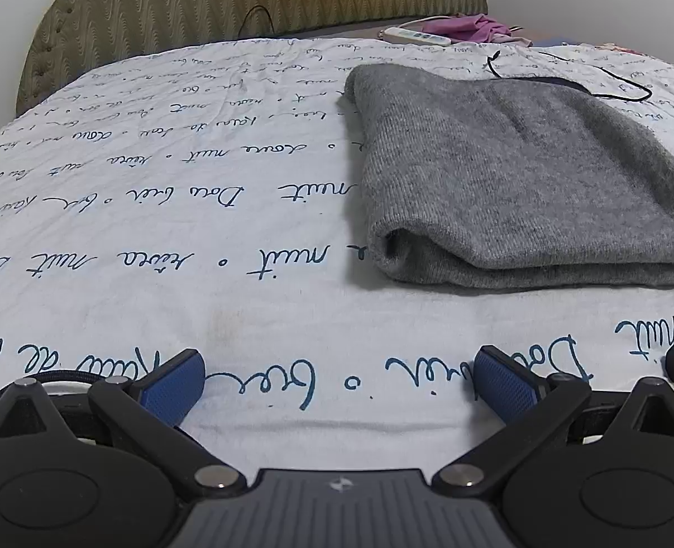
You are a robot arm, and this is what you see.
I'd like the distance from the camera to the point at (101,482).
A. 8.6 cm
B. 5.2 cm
B
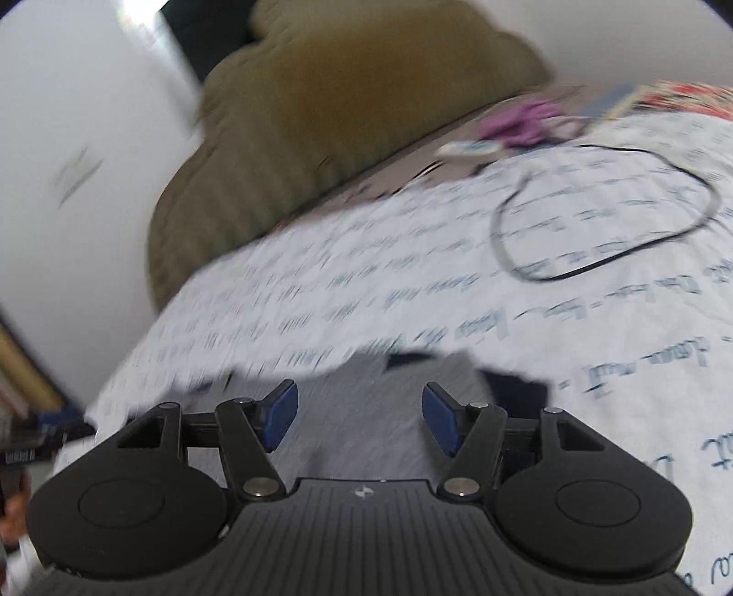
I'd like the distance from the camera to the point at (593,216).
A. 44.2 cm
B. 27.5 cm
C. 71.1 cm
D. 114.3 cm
B
